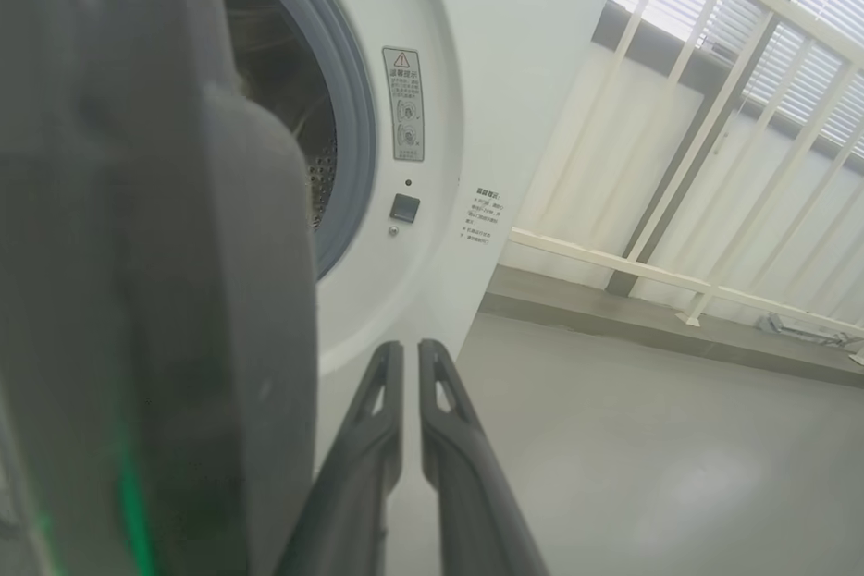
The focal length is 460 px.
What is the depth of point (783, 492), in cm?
108.0
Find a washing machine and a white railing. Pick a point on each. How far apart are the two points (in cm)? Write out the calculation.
Washing machine: pixel (409, 48), depth ≈ 33.4 cm
White railing: pixel (836, 250), depth ≈ 182.9 cm
Difference in the image plane ≈ 172.0 cm
Depth difference = 182.9 − 33.4 = 149.5 cm
Distance = √(difference in the image plane² + depth difference²) = √(172.0² + 149.5²) = 227.9 cm
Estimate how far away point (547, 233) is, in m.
1.565
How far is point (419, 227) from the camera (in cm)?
40.5
